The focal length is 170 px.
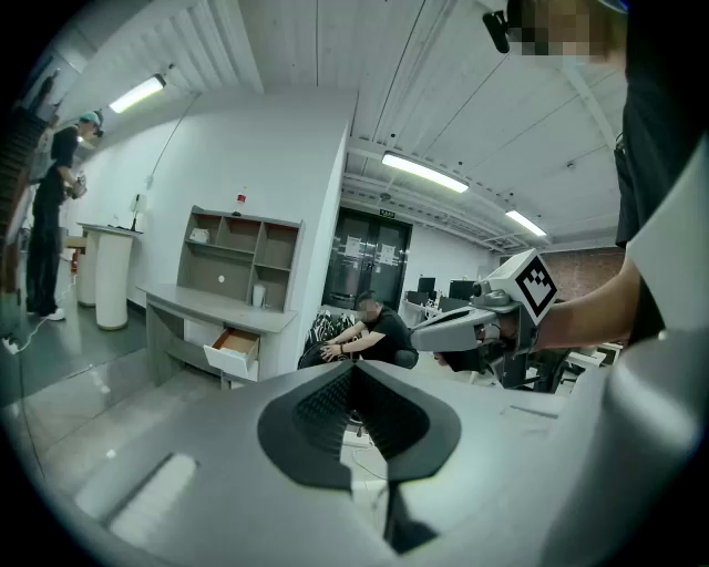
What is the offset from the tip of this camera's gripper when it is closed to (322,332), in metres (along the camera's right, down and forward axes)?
(-0.361, 0.535, 1.656)

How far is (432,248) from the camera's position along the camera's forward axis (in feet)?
13.40

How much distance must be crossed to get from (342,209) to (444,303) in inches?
120.74

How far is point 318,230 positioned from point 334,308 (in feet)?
8.84

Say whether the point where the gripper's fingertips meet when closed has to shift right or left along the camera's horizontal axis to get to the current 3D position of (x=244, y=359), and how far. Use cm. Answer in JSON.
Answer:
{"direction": "left", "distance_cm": 45.8}

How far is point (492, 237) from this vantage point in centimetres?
366.3

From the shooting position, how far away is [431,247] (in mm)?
4083

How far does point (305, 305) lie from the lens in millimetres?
1209

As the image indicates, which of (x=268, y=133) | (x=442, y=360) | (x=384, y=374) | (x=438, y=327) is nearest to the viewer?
(x=384, y=374)

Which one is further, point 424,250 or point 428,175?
point 424,250

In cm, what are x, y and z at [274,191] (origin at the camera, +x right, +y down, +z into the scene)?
(-60.2, -65.9, 109.2)

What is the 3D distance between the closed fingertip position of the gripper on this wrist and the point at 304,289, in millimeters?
1093

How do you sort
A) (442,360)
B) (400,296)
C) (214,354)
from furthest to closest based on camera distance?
(400,296)
(214,354)
(442,360)

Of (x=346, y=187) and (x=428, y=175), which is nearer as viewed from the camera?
(x=428, y=175)

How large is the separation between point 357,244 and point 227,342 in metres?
3.52

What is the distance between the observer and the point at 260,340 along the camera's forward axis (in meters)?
0.72

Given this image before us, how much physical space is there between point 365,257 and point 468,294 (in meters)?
2.42

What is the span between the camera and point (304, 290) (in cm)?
114.0

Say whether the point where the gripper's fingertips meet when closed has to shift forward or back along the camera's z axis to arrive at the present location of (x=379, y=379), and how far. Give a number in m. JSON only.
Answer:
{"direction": "back", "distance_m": 0.027}

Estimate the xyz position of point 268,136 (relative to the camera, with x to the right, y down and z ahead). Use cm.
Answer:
(-73.3, -121.3, 106.8)

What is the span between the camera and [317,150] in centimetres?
114.2

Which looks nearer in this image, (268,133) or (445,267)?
(268,133)

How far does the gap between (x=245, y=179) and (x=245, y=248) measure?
556 millimetres

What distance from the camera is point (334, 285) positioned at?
3.86m

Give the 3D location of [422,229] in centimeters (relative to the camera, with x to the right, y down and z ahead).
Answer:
(175.2, -128.7, 407.6)

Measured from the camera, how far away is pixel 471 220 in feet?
10.46

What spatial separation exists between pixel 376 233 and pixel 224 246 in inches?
136.90
